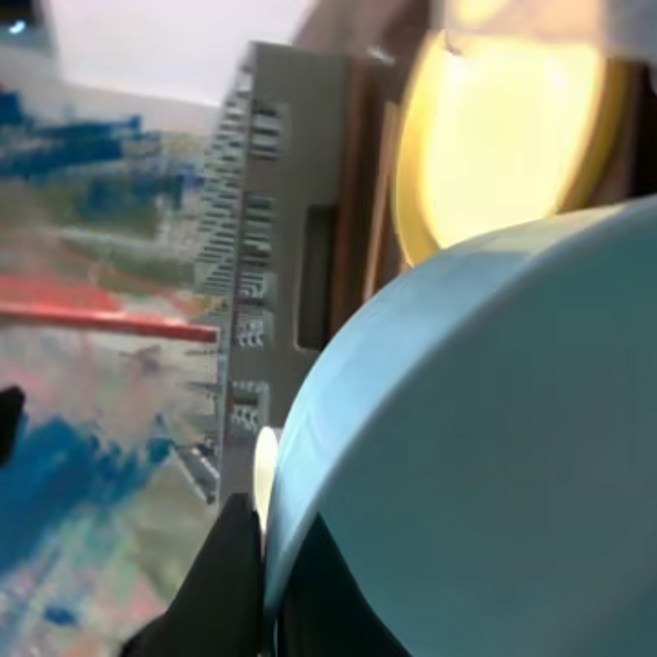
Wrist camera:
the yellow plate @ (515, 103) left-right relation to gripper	Right.
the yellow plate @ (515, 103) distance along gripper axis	10.4 inches.
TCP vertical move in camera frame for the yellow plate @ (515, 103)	Up.
